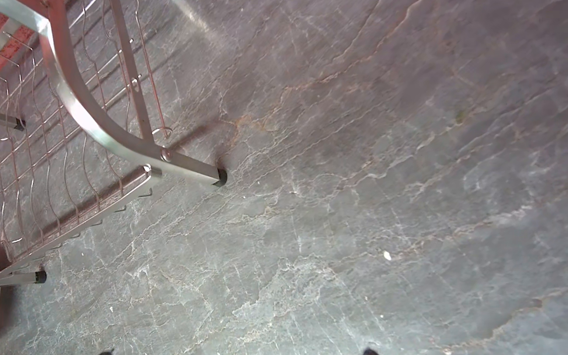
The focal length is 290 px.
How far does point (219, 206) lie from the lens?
27.4cm

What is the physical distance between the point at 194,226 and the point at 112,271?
128 millimetres

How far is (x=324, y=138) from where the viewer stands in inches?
9.90

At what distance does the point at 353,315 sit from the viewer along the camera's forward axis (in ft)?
0.735

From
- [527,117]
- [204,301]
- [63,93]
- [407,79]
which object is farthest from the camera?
[204,301]

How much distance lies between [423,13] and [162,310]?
32.5cm

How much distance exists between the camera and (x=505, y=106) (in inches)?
8.57

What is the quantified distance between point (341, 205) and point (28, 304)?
45.0cm

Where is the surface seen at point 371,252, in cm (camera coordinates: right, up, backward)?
(6.2, -5.2, -22.8)

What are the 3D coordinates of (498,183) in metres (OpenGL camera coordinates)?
(0.130, -0.005, -0.212)

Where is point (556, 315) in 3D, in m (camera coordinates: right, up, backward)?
(0.152, -0.075, -0.193)

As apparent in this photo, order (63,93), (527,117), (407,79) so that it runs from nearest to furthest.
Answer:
(63,93)
(527,117)
(407,79)

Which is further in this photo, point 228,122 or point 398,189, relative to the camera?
point 228,122

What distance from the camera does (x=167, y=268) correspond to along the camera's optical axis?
0.930 ft

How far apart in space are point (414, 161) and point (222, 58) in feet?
0.633

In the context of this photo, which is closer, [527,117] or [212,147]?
[527,117]

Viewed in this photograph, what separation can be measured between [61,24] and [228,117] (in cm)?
14.9

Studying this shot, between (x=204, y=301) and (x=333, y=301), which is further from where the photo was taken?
(x=204, y=301)

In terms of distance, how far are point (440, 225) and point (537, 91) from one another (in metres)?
0.092

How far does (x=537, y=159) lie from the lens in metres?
0.208

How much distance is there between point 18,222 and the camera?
38.4cm

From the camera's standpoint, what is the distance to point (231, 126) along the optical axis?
282 millimetres

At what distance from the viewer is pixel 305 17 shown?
27.2 centimetres
